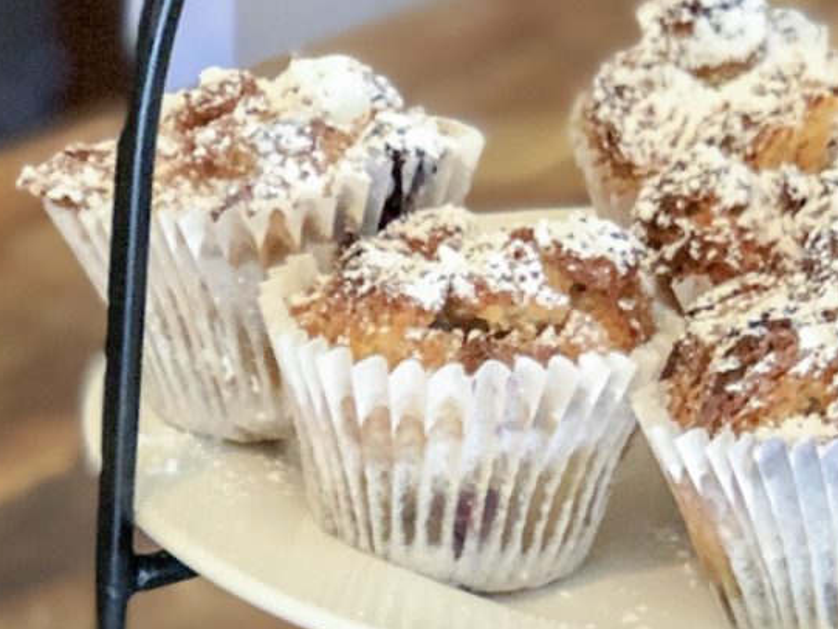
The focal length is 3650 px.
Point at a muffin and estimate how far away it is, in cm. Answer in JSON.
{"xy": [251, 219], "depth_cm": 62.0}
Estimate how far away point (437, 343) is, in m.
0.598
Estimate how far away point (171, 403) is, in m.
0.635
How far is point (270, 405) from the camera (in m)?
0.634
